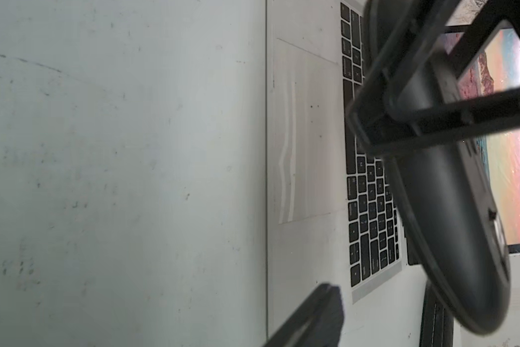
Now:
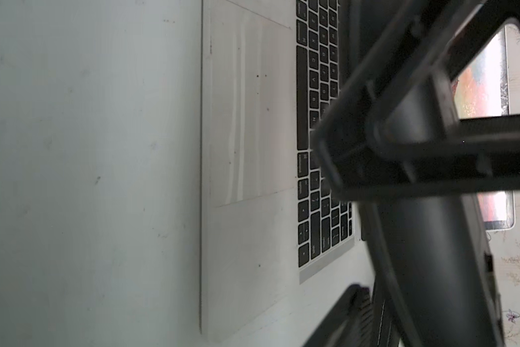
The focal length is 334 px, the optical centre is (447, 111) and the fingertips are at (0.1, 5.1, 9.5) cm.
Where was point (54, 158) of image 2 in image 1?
[156, 177]
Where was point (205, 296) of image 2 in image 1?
[271, 306]
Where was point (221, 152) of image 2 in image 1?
[282, 174]
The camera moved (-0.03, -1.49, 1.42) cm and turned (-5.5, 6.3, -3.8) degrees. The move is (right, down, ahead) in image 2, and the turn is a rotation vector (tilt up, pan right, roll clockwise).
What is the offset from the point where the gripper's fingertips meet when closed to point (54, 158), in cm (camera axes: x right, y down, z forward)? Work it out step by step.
In image 1: (156, 177)
Lens distortion: small
Without the rotation = (156, 177) rotated by (5.5, -6.3, 3.8) degrees = (85, 127)
Disparity in x = 85 - 54 = 31 px
Pixels from centre = 85 - 447 = -362 px
Depth = (focal length · move right - pixels from centre · move ahead) / disparity = (334 · (-0.03) - (-362) · 1.42) / 31 = (-10.02 - (-514.04)) / 31 = 504.02 / 31 = 16.3 cm
Right of the camera ≈ -19.3 cm
Down from the camera ≈ 2.2 cm
Offset = (right, down, depth) - fingertips = (-19.3, 2.2, 16.3) - (0.1, 5.1, 9.5) = (-19.4, -2.9, 6.8) cm
Would the fingertips close on that exact spot? no
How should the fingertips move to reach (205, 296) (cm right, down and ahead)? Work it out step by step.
In image 1: (271, 306)
Lens distortion: small
Without the rotation = (271, 306) rotated by (5.5, -6.3, 3.8) degrees = (219, 263)
Disparity in y = 263 - 296 = -33 px
Pixels from centre = 263 - 111 = 152 px
Depth = (focal length · move down - pixels from centre · move ahead) / disparity = (334 · (-1.49) - 152 · 1.42) / (-33) = (-497.66 - 215.84) / (-33) = -713.5 / (-33) = 21.6 cm
Right of the camera ≈ -15.7 cm
Down from the camera ≈ 11.2 cm
Offset = (right, down, depth) - fingertips = (-15.7, 11.2, 21.6) - (0.1, 5.1, 9.5) = (-15.8, 6.1, 12.1) cm
Would the fingertips close on that exact spot? no
